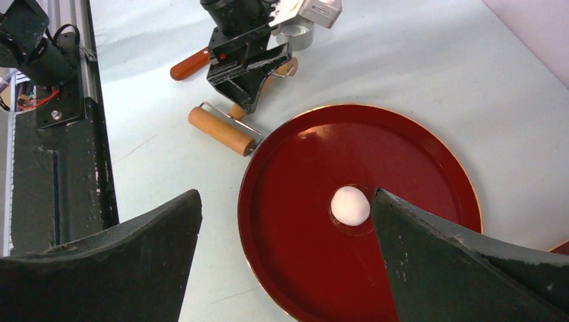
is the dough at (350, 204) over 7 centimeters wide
no
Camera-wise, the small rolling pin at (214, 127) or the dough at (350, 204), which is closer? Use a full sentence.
In the comparison between the small rolling pin at (214, 127) and the dough at (350, 204), the closer to the camera is the dough.
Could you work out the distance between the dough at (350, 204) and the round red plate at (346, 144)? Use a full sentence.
The segment joining the dough at (350, 204) and the round red plate at (346, 144) has a length of 10.4 centimeters.
